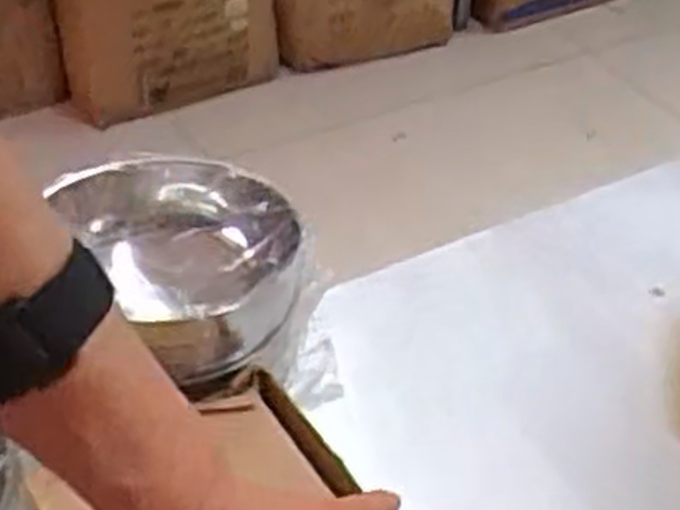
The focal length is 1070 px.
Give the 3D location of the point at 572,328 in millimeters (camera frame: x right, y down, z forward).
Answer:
(173, 55, 790)

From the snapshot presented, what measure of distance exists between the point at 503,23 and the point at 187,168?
5.314ft

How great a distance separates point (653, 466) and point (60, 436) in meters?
0.460

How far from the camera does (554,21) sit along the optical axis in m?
2.192

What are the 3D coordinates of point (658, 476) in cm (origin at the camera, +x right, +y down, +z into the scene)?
(20.8, 14.5, 69.0)

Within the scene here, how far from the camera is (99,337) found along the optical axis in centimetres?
35.6

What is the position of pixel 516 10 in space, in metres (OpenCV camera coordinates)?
(0.356, -0.490, 2.129)

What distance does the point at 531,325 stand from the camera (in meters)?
0.792

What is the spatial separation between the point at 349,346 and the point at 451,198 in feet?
3.710

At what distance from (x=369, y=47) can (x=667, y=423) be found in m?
1.466

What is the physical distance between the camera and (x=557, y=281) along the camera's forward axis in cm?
82.8

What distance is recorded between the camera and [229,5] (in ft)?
6.038

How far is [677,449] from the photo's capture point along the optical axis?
702mm

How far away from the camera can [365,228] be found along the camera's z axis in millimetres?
1790

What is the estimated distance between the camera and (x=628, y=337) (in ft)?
2.565

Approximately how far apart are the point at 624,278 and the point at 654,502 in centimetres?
20.9

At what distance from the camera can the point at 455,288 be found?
2.678 ft
